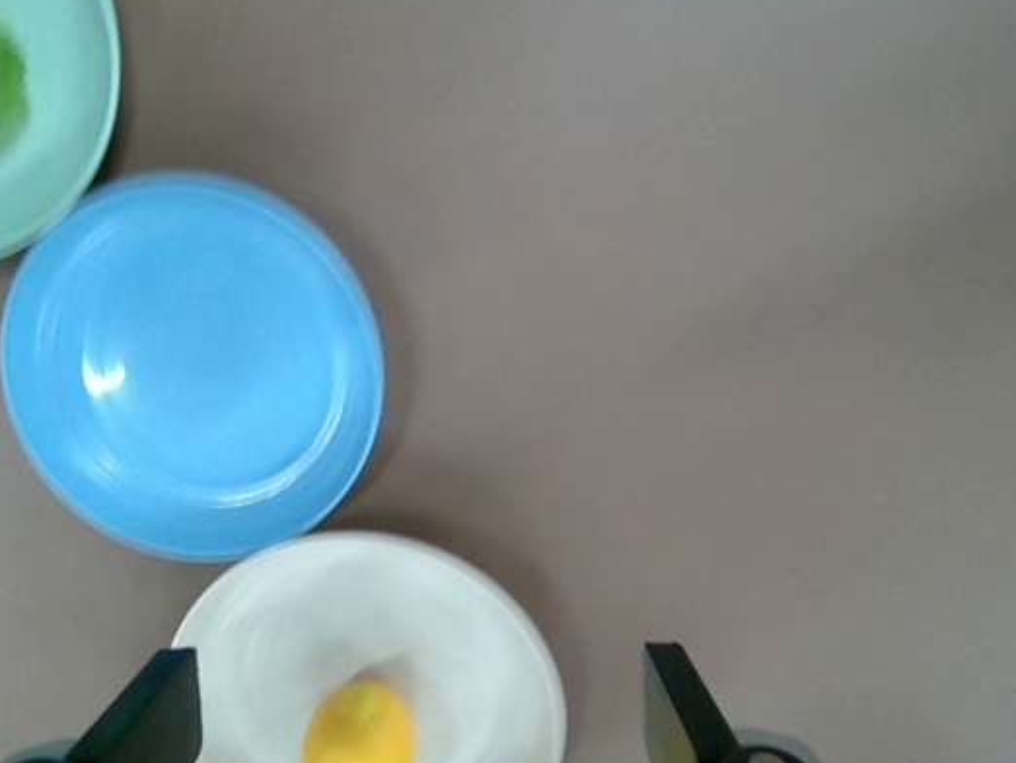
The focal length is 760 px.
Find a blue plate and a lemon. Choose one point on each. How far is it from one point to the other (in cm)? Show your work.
Blue plate: pixel (191, 366), depth ≈ 40.4 cm
Lemon: pixel (361, 730), depth ≈ 39.1 cm
Difference in the image plane ≈ 21.2 cm
Depth difference = 40.4 - 39.1 = 1.3 cm
Distance = √(difference in the image plane² + depth difference²) = √(21.2² + 1.3²) = 21.2 cm
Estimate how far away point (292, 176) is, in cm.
38.4
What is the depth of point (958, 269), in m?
0.378
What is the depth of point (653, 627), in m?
0.432
